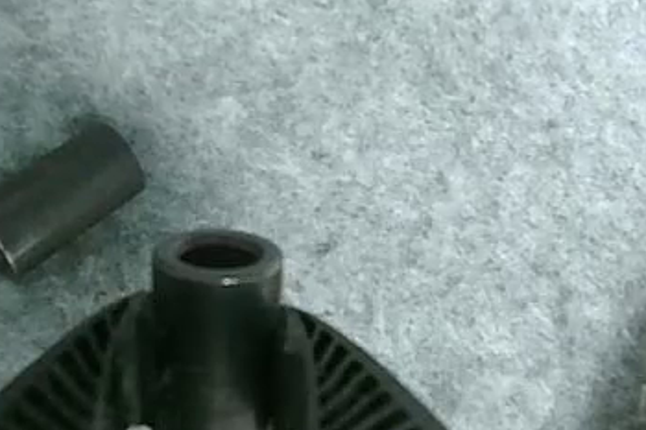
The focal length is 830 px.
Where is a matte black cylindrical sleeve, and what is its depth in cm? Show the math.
Position in the image: (21, 220)
Endpoints: (33, 164), (77, 233)
Span in pixels = √((77 − 33)² + (233 − 164)²) = 82 px
True span ≈ 1.6 cm
Distance = focal length × true span / span in pixels = 830 × 1.6 / 82 = 16.2 cm
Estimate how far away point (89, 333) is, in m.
0.114
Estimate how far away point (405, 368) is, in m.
0.192
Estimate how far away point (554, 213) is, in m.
0.224
